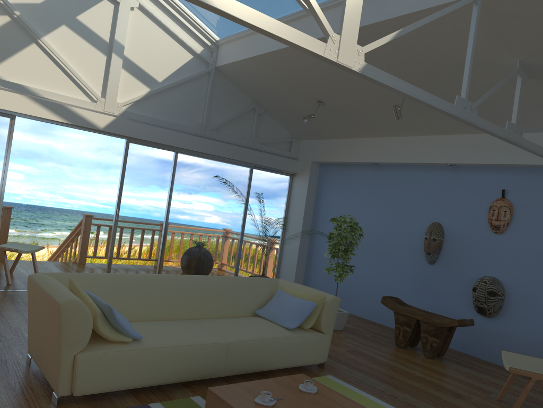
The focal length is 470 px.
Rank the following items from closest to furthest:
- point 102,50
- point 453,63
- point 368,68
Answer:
1. point 368,68
2. point 453,63
3. point 102,50

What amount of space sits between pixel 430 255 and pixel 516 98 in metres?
2.32

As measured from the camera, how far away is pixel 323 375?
13.2 feet

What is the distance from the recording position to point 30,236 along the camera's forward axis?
11464mm

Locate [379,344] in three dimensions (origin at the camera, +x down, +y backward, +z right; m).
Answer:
(1.59, -5.33, 1.23)

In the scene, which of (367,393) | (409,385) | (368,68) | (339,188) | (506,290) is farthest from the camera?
(339,188)

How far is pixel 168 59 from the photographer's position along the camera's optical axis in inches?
250

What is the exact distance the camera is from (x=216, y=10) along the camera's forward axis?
2.23 m

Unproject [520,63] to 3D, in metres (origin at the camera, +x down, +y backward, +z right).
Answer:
(-1.24, -4.17, 2.21)

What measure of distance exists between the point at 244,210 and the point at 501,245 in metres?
3.63

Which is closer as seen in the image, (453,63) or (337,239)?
(453,63)

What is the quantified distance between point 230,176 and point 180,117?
1172 mm

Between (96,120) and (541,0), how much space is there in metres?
4.74

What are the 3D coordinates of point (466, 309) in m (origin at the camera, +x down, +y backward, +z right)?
(1.25, -5.54, 2.30)

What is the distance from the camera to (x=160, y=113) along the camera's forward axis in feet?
20.9

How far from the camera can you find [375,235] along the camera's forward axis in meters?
6.69

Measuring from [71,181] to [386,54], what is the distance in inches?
371

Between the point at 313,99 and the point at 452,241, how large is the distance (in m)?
2.58

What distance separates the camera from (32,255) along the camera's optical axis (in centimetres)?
623

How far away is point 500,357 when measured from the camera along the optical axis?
17.0ft

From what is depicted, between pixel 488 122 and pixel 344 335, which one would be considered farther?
pixel 344 335

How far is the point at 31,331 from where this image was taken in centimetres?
331

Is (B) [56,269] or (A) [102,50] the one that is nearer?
(A) [102,50]
